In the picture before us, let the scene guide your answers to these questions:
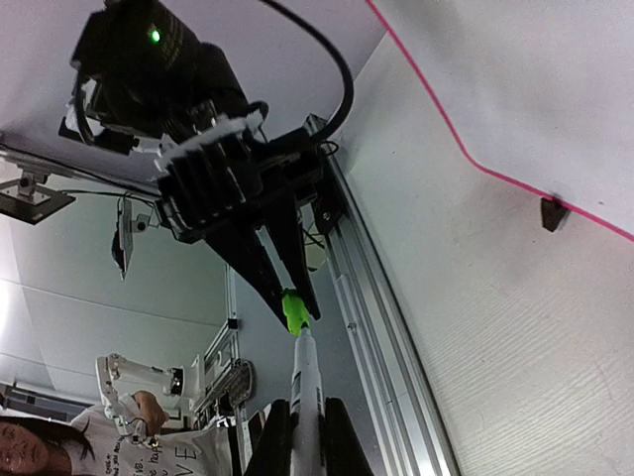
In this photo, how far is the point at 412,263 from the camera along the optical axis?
1.343 feet

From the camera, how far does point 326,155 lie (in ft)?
2.12

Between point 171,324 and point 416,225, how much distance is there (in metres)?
1.74

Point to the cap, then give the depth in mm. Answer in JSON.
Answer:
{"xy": [293, 309], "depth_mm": 187}

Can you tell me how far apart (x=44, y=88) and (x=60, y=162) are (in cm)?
19.2

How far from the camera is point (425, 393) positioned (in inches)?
13.00

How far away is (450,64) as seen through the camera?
8.74 inches

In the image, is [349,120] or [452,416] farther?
[349,120]

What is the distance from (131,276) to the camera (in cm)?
149.1

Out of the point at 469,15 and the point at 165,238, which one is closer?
the point at 469,15

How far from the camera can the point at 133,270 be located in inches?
57.74

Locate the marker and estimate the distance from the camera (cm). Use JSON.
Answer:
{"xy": [305, 393], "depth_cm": 9.7}

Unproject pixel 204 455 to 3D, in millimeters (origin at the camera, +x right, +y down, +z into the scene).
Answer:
(-316, 652, 853)

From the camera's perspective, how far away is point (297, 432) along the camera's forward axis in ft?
0.26

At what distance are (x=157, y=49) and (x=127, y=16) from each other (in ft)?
0.09

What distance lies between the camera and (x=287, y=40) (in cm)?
58.9

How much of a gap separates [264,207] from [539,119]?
0.629ft

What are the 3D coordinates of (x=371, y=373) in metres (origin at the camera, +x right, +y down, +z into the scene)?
(0.079, 0.169, 0.404)

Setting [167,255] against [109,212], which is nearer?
[109,212]
